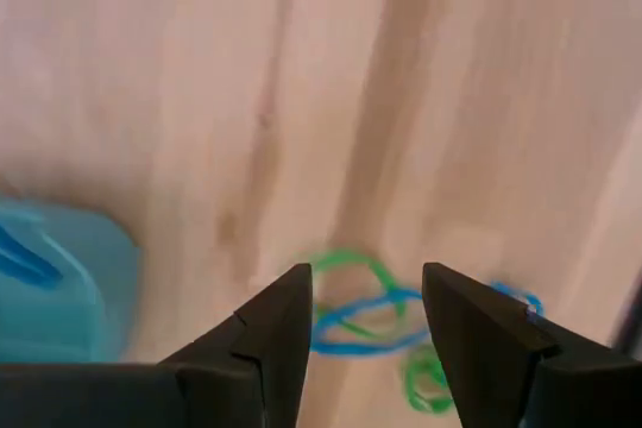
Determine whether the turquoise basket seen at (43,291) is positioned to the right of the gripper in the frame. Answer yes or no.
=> No.
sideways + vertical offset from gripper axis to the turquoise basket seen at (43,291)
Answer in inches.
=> Left by 6.2 inches; down by 1.9 inches.
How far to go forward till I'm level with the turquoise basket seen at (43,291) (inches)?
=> Approx. 2.9 inches.
